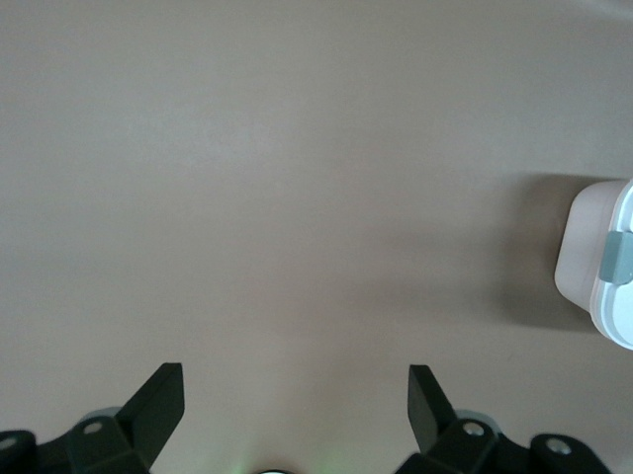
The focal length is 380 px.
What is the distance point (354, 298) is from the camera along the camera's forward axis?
25.76 inches

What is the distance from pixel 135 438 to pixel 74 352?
695 millimetres

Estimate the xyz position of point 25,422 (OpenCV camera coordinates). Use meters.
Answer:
(-0.545, 0.335, 0.705)

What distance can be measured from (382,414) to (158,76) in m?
0.686

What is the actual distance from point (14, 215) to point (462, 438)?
0.780 m

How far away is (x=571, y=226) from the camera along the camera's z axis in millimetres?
594

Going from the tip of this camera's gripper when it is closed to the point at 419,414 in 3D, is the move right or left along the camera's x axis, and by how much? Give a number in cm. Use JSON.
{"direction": "right", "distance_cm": 4.5}

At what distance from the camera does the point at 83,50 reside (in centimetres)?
59.7

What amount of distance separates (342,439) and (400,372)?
0.548 feet

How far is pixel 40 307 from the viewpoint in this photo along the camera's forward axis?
0.667 m

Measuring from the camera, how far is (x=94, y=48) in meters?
0.596

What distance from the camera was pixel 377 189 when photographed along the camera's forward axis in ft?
2.046

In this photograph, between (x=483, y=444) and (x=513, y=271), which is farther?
(x=513, y=271)

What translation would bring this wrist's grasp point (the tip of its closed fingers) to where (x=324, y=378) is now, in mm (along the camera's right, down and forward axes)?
(20, 182, 515)

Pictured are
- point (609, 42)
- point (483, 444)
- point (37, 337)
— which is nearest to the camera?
point (483, 444)

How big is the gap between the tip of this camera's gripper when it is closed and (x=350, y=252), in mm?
483

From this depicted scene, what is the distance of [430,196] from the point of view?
0.623 metres

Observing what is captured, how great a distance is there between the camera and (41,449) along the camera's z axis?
10.4 cm

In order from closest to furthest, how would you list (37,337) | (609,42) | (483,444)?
1. (483,444)
2. (609,42)
3. (37,337)

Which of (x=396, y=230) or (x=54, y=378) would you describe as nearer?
(x=396, y=230)

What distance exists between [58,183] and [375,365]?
61.9 centimetres

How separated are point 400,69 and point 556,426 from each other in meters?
0.679

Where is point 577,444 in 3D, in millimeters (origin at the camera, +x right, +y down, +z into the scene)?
(64, 51, 95)

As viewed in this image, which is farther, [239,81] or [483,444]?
[239,81]

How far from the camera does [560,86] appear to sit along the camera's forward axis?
0.591m

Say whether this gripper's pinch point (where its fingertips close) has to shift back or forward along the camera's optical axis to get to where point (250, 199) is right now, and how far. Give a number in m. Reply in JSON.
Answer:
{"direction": "forward", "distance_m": 0.466}

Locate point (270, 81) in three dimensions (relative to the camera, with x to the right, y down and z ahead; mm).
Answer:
(-77, -251, 599)
